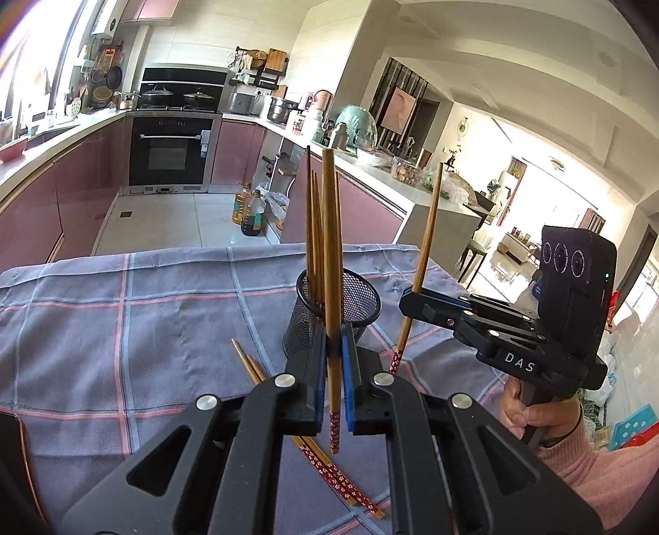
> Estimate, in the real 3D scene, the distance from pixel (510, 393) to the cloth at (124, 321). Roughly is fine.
41cm
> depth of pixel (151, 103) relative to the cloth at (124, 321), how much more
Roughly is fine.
125cm
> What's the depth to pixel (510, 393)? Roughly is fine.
16cm
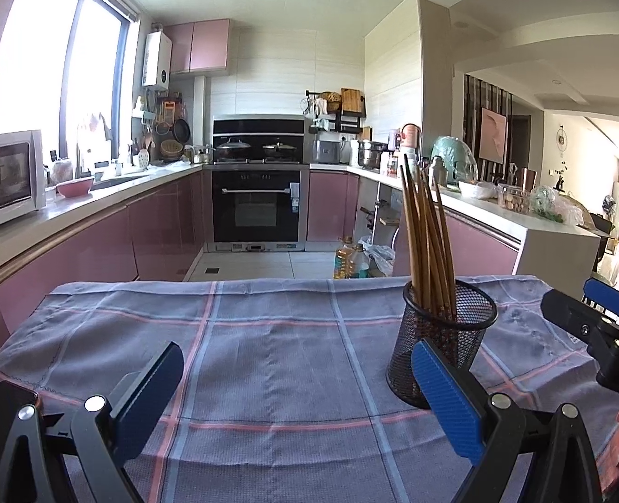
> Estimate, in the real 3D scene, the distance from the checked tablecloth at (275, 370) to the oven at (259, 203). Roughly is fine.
229cm
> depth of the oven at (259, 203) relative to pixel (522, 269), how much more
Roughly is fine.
179cm
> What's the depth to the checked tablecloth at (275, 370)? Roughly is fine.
27cm
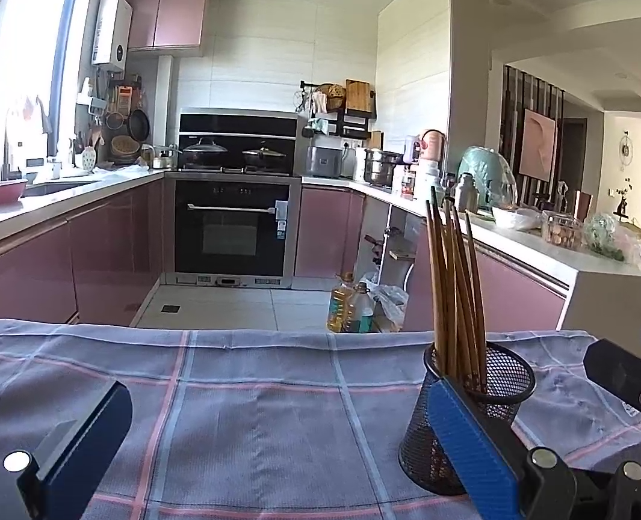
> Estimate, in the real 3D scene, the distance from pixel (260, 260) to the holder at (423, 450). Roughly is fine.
238cm
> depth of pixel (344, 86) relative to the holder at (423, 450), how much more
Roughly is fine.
261cm
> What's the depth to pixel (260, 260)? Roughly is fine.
257cm
